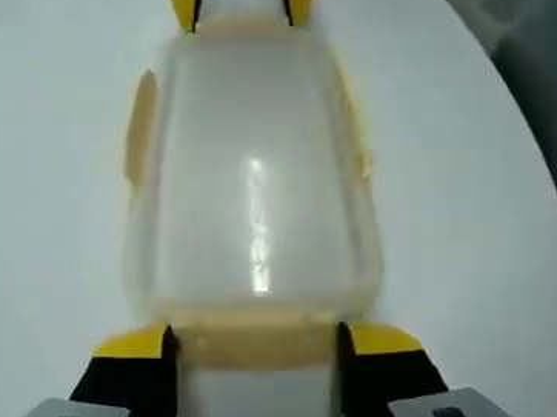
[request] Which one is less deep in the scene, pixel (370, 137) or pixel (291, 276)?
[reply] Pixel (291, 276).
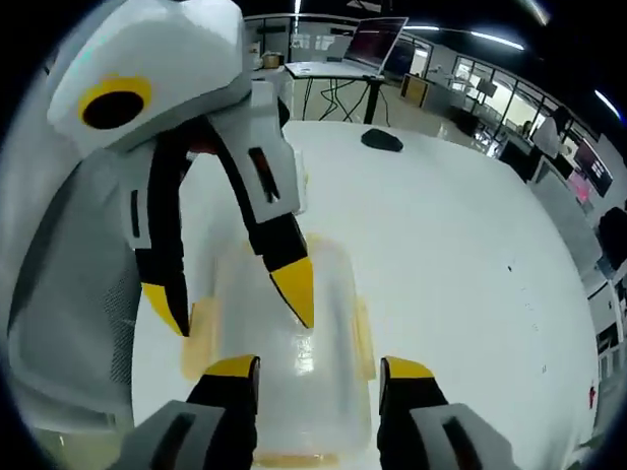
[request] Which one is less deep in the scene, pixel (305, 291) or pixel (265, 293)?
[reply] Pixel (305, 291).
